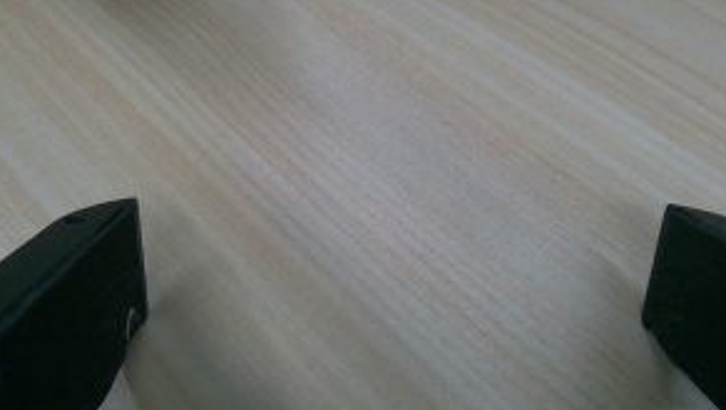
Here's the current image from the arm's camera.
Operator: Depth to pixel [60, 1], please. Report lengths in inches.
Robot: About 5.1 inches.
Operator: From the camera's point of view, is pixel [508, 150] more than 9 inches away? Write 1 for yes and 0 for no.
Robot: 0
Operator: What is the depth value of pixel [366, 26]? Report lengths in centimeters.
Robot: Somewhere near 12.8 centimeters.
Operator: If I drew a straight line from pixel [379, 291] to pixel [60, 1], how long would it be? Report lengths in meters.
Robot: It comes to 0.107 meters.
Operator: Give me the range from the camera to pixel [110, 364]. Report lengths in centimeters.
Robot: Roughly 7.4 centimeters from the viewpoint.
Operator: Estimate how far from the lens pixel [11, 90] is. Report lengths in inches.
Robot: 4.6 inches.
